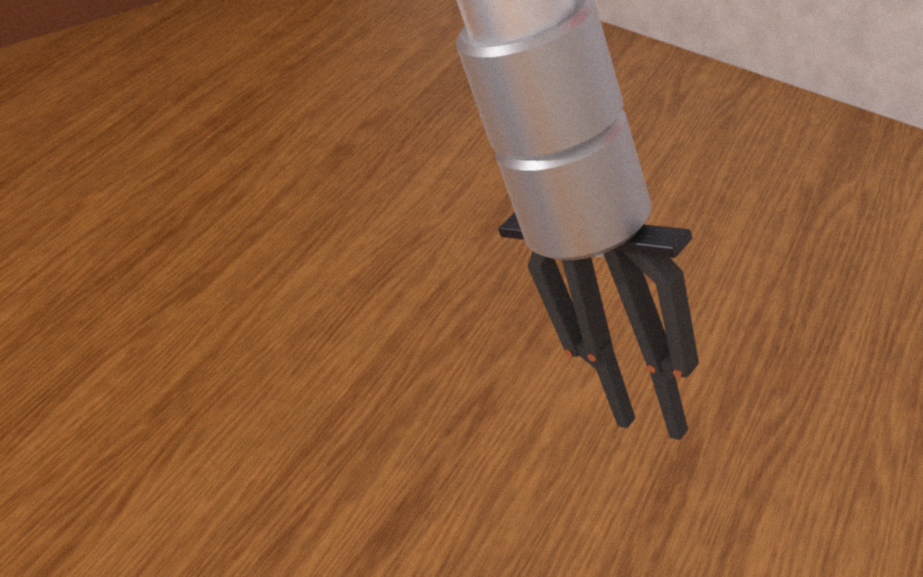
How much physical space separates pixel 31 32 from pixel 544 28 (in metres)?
3.36

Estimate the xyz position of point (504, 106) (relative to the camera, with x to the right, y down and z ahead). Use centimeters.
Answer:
(1.8, -7.8, 57.8)

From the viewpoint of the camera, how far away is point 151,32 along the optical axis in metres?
3.63

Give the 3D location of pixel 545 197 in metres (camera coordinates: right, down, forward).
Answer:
(0.037, -0.040, 0.599)

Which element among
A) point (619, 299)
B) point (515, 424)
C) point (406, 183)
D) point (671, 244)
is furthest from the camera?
point (406, 183)

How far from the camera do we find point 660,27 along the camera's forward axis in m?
3.29

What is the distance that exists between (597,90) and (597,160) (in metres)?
0.03

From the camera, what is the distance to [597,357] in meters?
0.68

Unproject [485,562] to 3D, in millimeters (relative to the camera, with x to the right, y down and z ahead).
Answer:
(32, 359, 1763)

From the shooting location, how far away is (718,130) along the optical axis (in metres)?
2.84

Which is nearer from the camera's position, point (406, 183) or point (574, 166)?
point (574, 166)

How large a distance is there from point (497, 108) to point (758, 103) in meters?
2.47

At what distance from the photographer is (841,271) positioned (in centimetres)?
231.9

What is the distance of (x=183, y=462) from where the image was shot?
1.99 metres

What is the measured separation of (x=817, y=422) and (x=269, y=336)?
2.978ft

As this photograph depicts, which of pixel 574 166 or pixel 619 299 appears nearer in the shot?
pixel 574 166

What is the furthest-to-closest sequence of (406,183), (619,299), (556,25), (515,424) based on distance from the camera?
1. (406,183)
2. (619,299)
3. (515,424)
4. (556,25)

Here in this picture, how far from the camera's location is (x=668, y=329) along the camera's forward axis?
2.094 ft

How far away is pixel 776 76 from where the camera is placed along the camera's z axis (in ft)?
9.99

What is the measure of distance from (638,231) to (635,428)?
1.39 m

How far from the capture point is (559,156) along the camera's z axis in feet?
1.93

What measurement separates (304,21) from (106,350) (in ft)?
5.18

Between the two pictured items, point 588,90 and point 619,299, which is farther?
point 619,299
